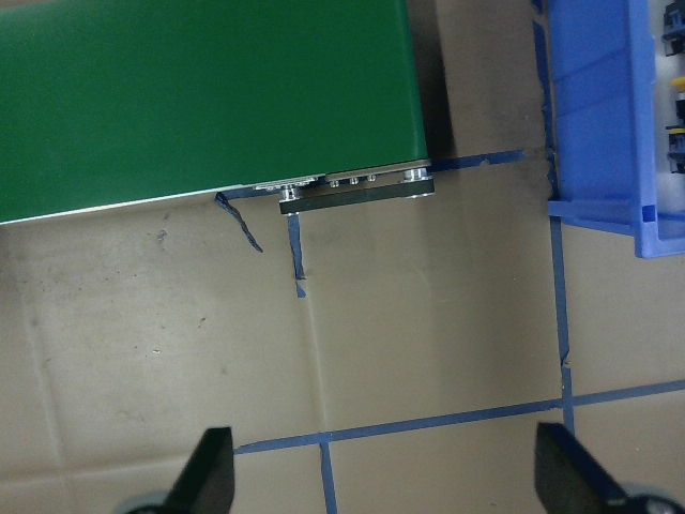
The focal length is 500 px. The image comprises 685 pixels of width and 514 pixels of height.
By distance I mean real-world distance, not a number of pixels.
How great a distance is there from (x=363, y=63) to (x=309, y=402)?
11.91 inches

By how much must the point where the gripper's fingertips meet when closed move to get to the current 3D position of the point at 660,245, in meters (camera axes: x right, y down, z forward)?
(0.196, -0.065, 0.165)

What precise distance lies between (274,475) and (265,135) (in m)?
0.321

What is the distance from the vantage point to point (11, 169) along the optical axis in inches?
14.37

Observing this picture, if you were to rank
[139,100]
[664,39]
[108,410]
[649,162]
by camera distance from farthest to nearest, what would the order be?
1. [108,410]
2. [664,39]
3. [139,100]
4. [649,162]

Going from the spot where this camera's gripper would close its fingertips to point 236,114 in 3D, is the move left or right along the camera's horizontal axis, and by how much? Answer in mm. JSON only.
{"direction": "left", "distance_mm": 92}

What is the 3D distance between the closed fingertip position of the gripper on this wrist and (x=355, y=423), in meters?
0.332

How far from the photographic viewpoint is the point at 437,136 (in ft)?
1.455

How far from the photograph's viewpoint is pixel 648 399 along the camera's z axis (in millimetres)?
485

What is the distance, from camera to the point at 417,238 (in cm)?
45.6

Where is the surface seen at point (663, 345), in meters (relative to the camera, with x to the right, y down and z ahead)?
(0.307, 0.085, 0.478)

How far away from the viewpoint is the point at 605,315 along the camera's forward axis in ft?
1.549

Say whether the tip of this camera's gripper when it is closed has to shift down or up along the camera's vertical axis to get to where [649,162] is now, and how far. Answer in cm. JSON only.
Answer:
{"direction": "up", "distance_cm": 11.7}

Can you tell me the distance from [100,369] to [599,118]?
0.472m

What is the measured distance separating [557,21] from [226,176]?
11.81 inches

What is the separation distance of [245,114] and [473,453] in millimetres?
376

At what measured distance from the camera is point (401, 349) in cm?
46.9

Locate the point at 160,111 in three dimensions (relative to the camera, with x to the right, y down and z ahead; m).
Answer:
(-0.135, -0.106, 0.364)

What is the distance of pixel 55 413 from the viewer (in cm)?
46.4

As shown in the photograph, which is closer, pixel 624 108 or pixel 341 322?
pixel 624 108

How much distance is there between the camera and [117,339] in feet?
1.501

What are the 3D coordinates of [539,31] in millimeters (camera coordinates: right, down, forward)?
(171, -198, 436)

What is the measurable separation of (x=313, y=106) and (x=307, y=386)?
0.255 metres

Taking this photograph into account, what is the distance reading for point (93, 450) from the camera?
47.0 centimetres

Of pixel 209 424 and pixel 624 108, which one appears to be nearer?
pixel 624 108

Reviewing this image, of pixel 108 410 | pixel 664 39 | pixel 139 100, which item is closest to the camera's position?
pixel 139 100

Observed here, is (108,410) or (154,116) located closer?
(154,116)
